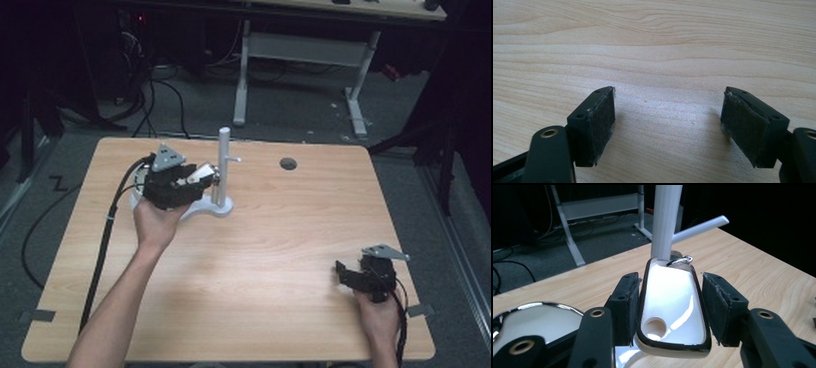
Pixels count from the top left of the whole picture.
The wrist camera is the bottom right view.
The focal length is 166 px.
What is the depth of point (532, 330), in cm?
20.9
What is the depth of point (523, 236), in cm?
129.2
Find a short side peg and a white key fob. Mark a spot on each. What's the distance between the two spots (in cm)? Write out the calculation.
Short side peg: pixel (700, 228), depth ≈ 13.6 cm
White key fob: pixel (672, 307), depth ≈ 8.4 cm
Gap in the image plane ≈ 6.3 cm
Depth gap = 13.6 - 8.4 = 5.2 cm
Distance = √(gap in the image plane² + depth gap²) = √(6.3² + 5.2²) = 8.2 cm
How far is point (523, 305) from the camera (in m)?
0.180
